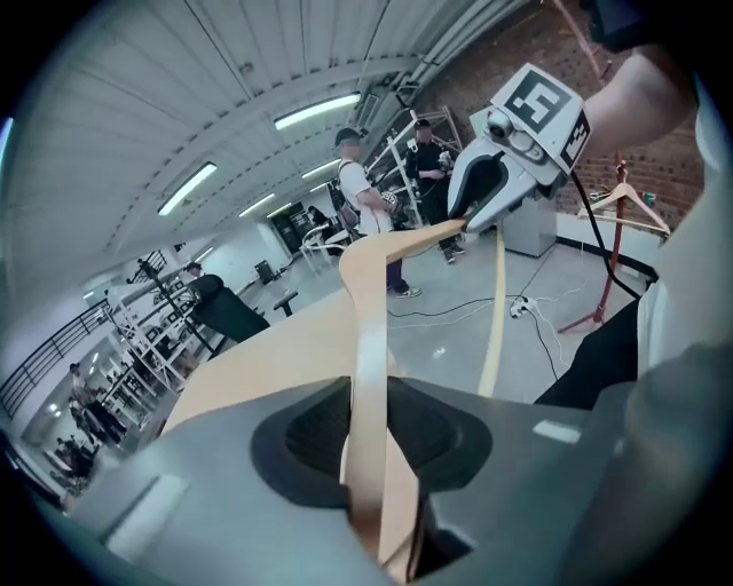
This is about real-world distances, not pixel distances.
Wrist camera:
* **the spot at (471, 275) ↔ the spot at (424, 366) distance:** 1.15 m
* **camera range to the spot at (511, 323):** 1.02 m
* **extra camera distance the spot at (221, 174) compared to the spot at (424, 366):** 1.29 m
